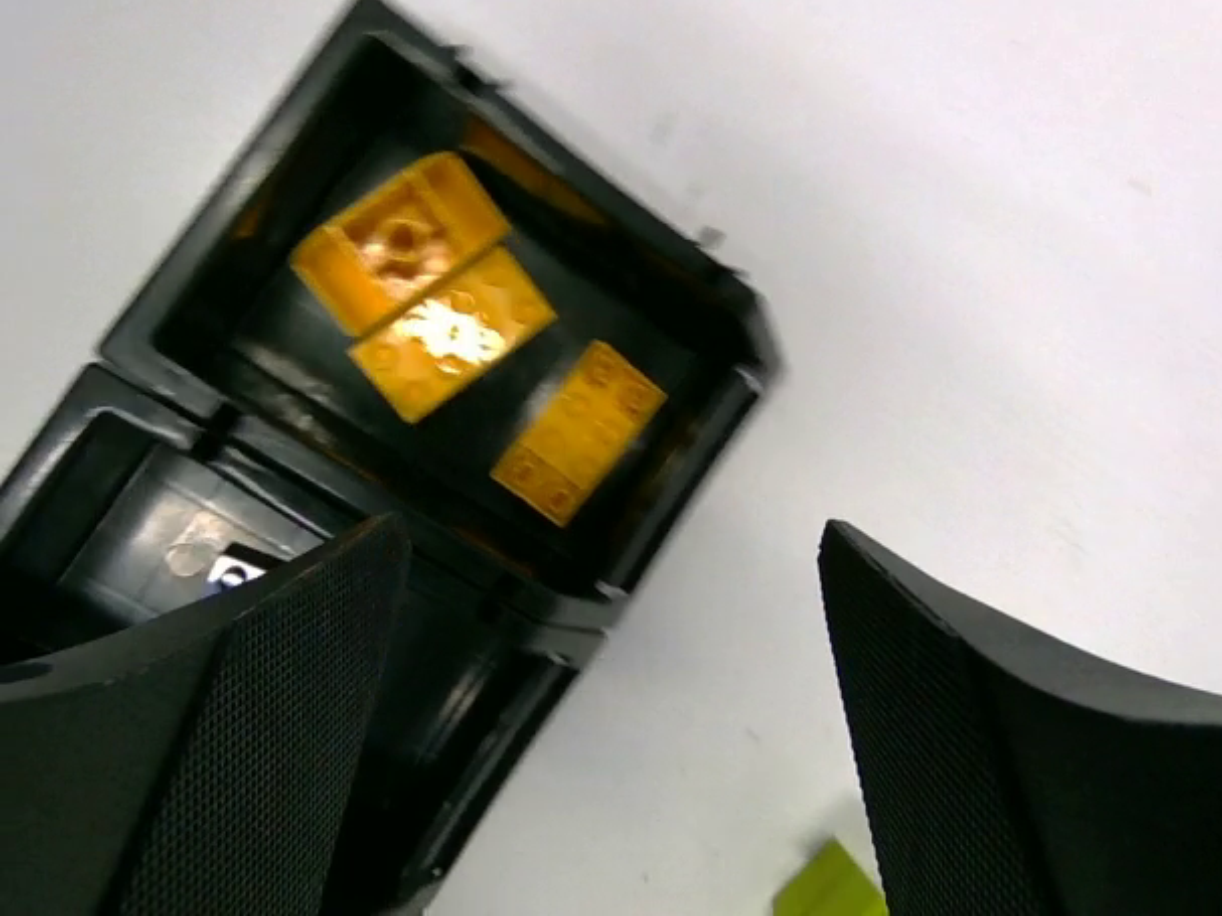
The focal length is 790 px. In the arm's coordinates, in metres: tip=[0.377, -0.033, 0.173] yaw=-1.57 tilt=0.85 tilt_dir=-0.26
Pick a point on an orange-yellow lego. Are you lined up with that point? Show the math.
Orange-yellow lego: pixel (552, 468)
Spot straight below the gripper: (518, 460)
Offset right in the image: about 0.012 m
Offset up in the image: about -0.003 m
Image right, in the arm's axes = (cos(yaw), sin(yaw)) = (cos(-1.57), sin(-1.57)) = (0.001, -1.000)
Image up, in the arm's axes = (-sin(yaw), cos(yaw)) = (1.000, 0.001)
Move = offset right * image right + offset up * image up = 0.012 * (0.001, -1.000) + (-0.003) * (1.000, 0.001) = (-0.003, -0.012) m
Target = tip + move = (0.377, -0.033) + (-0.003, -0.012) = (0.374, -0.045) m
Distance to move = sqrt((-0.003)^2 + (-0.012)^2) = 0.012 m
Lined up (within 0.02 m)? 0.012 < 0.02, so yes
